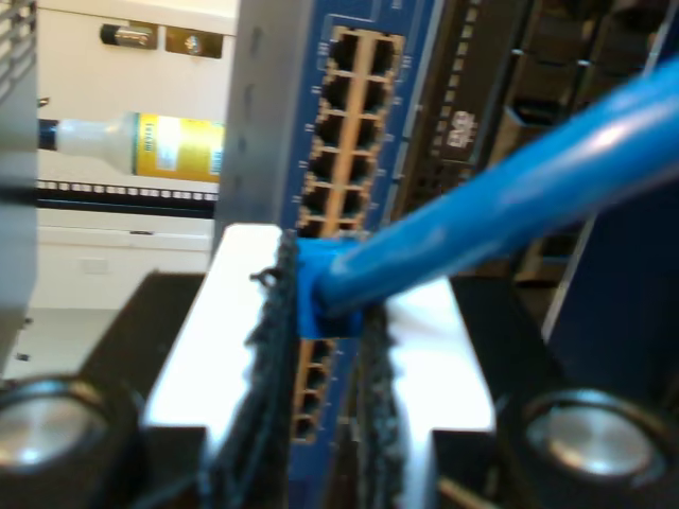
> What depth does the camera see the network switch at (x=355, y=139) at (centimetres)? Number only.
23.7
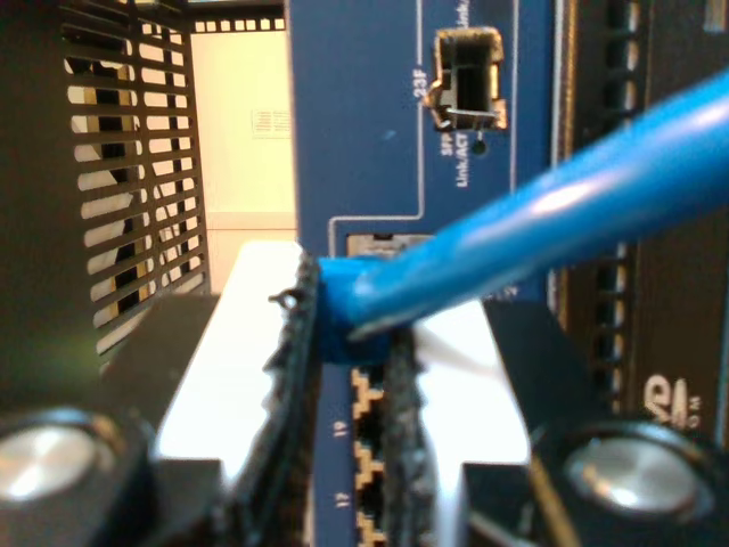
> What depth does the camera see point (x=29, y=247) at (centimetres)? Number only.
30.0
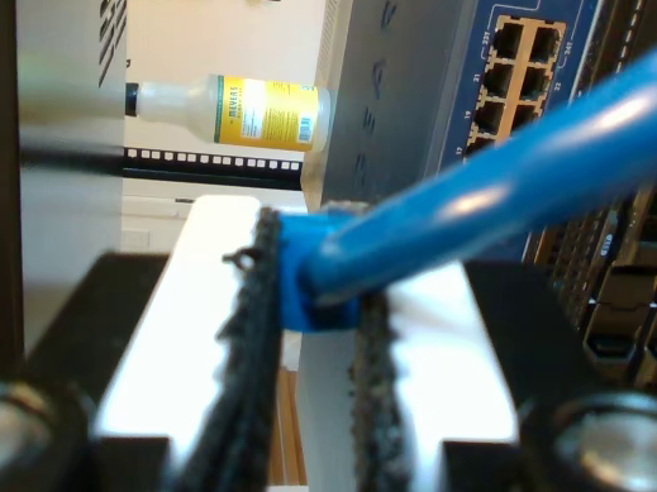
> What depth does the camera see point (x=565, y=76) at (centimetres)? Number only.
27.3
